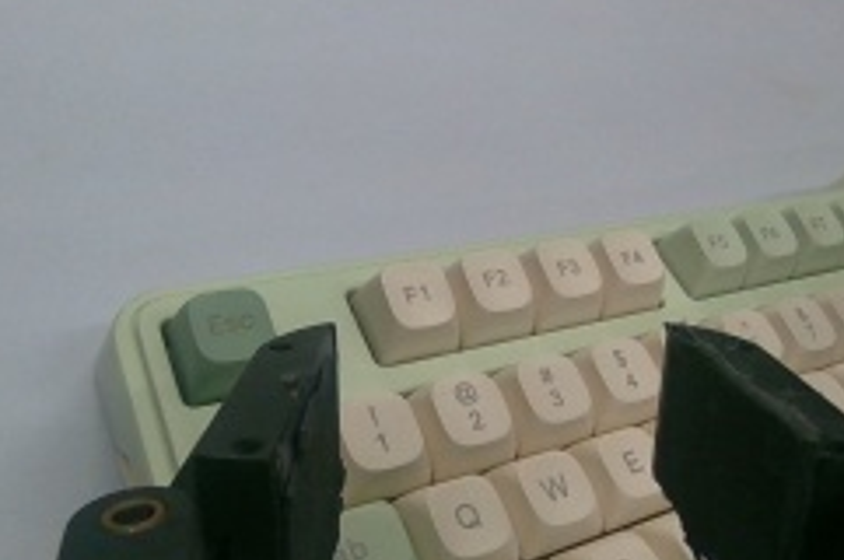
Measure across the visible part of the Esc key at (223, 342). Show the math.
Actual size ≈ 2.0 cm
Opposite edges: (169, 361), (272, 326)
Size in pixels = sqrt((272 - 169)^2 + (361 - 326)^2) = 109 px
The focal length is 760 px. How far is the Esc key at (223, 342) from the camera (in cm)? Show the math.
Distance from the camera = focal length * actual size / size in pixels = 760 * 2.0 / 109 = 13.9 cm
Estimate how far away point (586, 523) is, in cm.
13.8
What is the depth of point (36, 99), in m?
0.22
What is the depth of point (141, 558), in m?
0.06
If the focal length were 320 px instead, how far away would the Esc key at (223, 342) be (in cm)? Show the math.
Distance from the camera = focal length * actual size / size in pixels = 320 * 2.0 / 109 = 5.9 cm
